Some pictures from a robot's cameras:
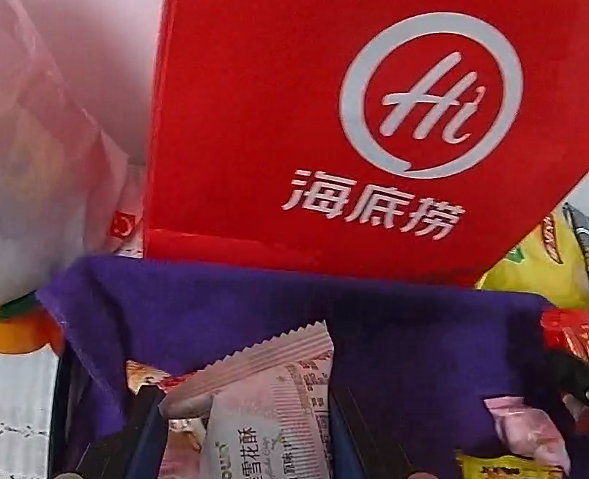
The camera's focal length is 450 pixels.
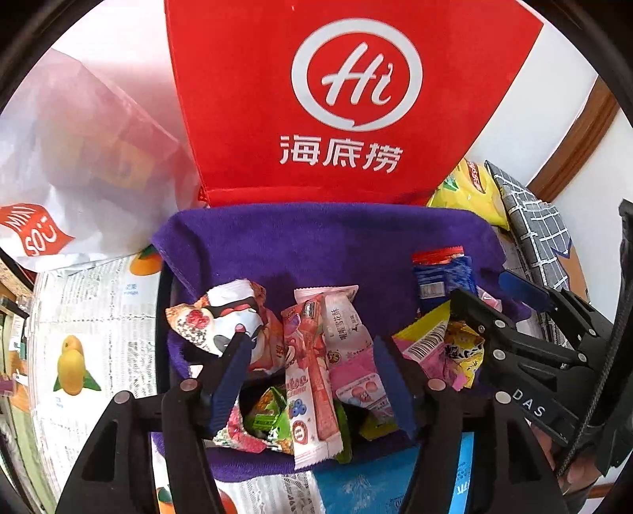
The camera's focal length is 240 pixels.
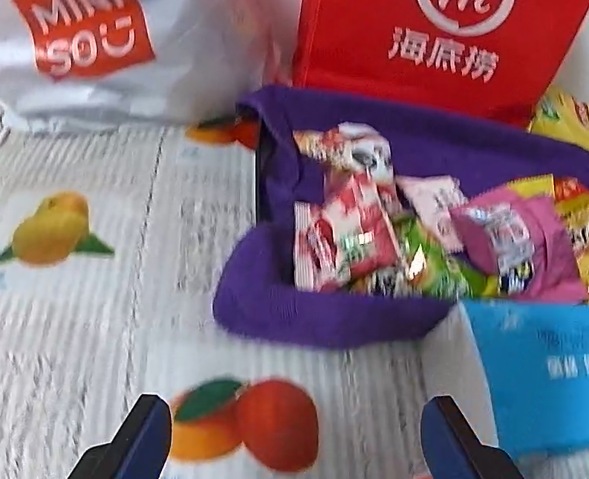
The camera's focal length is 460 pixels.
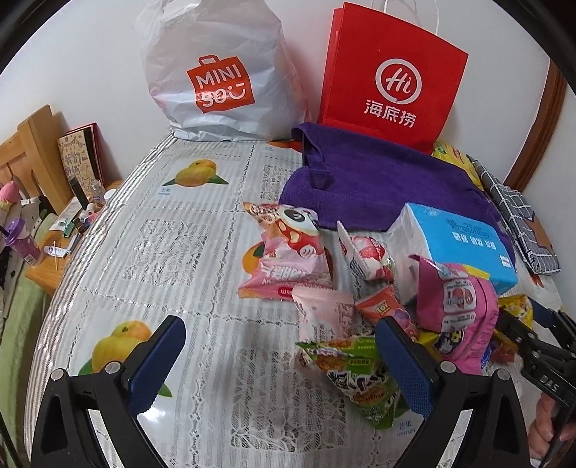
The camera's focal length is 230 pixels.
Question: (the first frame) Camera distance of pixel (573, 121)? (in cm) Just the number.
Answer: 18.8

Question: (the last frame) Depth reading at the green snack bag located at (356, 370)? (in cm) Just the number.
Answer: 10.6

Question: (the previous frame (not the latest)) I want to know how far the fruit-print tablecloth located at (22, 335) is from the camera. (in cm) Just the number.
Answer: 22.7

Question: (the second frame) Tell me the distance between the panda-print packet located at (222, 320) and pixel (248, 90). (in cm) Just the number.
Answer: 14.0

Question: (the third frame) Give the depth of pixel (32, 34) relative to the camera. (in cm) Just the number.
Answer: 27.1

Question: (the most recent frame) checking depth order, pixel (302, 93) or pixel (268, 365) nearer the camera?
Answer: pixel (268, 365)

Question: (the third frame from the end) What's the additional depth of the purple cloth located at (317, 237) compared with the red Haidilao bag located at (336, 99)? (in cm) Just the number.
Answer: 10.3

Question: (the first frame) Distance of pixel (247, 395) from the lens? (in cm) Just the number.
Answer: 10.4

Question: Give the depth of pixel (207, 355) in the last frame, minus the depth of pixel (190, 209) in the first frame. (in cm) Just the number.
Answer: -7.1

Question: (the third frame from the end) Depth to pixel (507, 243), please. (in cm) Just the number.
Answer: 28.2

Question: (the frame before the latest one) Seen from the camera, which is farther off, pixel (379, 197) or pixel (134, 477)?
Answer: pixel (379, 197)

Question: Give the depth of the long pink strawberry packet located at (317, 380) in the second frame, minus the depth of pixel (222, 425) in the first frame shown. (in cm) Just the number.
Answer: 3.0

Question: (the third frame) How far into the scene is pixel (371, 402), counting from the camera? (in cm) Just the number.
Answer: 23.6

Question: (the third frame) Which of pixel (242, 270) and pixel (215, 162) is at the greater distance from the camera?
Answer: pixel (215, 162)

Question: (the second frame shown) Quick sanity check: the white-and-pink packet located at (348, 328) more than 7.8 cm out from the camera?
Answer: Yep

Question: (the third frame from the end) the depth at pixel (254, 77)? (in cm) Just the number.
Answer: 10.5

